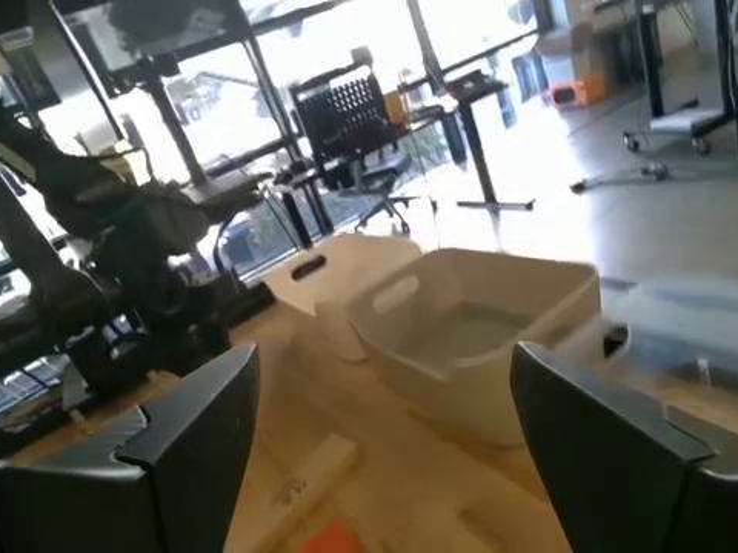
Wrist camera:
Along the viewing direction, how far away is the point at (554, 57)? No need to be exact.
about 467 centimeters
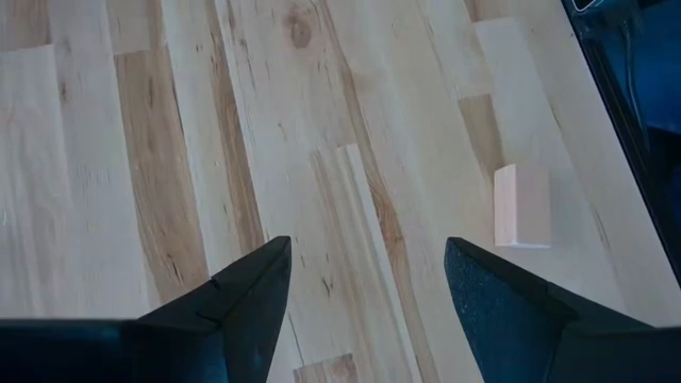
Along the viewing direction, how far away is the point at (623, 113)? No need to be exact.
about 30 centimeters
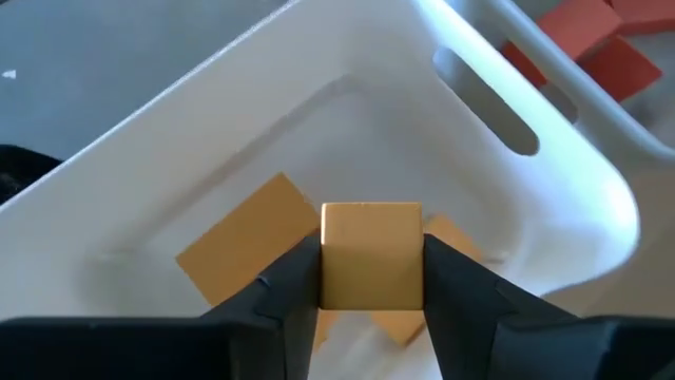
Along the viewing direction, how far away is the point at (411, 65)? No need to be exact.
about 16 centimeters
